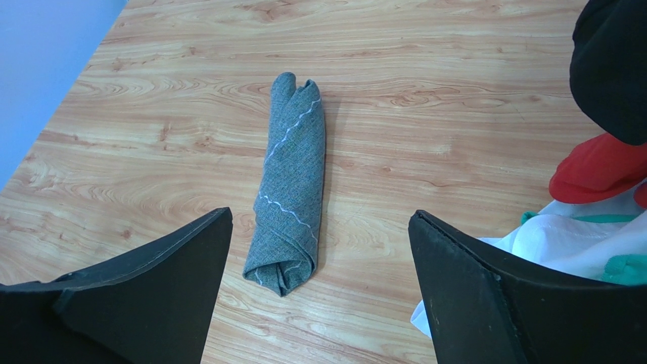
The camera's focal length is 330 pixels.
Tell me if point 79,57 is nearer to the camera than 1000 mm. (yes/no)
yes
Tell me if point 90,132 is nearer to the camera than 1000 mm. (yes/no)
yes
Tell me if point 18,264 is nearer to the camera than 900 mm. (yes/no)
yes
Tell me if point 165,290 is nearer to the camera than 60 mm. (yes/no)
no
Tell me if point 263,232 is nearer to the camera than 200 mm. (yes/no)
no
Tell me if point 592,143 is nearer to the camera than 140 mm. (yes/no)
no
